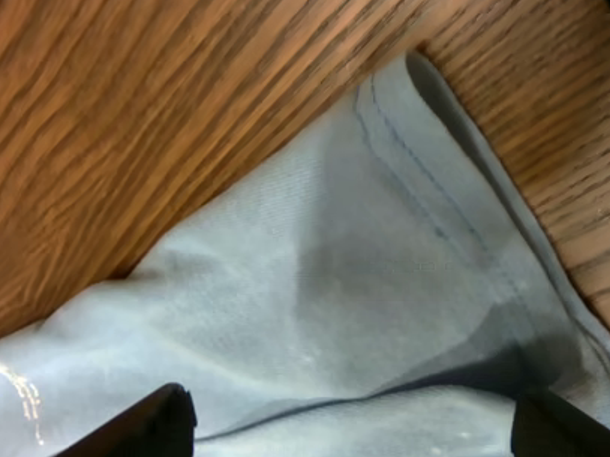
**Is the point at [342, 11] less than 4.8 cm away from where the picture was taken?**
No.

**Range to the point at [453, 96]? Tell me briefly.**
That's 10.7 cm.

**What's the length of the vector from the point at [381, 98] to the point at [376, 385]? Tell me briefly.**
My estimate is 9.3 cm.

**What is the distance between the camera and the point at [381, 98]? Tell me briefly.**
Looks like 11.2 cm.

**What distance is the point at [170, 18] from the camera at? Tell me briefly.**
12.6 cm from the camera.

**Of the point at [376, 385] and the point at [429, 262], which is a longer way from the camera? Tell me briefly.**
That's the point at [376, 385].

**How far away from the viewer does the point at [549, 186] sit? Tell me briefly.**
I'd estimate 11.0 cm.

